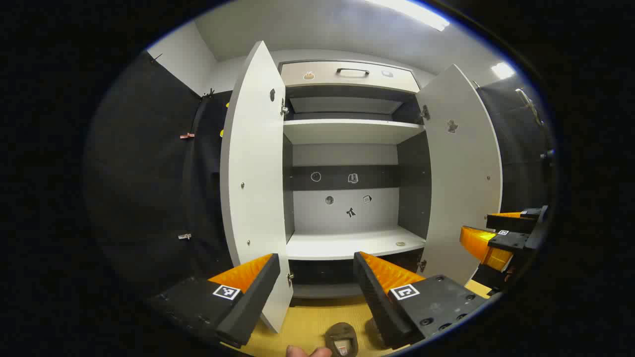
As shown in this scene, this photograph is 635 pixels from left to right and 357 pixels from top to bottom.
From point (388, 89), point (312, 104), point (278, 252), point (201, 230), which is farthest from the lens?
point (201, 230)

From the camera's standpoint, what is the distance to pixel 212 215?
2.724 ft

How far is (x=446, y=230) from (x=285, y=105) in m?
0.689

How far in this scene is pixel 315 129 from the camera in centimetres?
51.5

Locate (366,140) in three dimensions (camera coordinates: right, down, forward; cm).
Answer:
(21.7, -19.7, 65.1)

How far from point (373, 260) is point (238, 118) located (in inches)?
10.19

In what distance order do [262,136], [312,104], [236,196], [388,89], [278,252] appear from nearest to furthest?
1. [236,196]
2. [262,136]
3. [278,252]
4. [388,89]
5. [312,104]

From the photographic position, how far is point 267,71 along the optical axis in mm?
277

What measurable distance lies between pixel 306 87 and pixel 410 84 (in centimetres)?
41.8

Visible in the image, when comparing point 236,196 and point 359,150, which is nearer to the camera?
point 236,196

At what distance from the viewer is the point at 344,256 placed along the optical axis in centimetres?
40.4

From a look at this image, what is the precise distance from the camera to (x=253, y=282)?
0.084 metres

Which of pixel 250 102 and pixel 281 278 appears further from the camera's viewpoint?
pixel 281 278

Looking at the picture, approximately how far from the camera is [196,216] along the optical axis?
760mm

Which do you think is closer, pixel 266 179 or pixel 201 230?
pixel 266 179

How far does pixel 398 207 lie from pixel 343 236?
1.064ft

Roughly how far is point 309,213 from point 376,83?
67.4 cm

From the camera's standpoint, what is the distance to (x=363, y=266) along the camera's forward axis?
10.9cm

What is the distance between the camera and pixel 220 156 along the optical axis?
89.3cm

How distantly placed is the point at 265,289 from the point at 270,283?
15 mm

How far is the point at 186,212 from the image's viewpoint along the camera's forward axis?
718mm

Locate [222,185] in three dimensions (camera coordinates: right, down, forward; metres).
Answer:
(-0.122, 0.007, 0.179)

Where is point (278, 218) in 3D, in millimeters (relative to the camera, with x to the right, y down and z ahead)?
(-97, 109, 380)
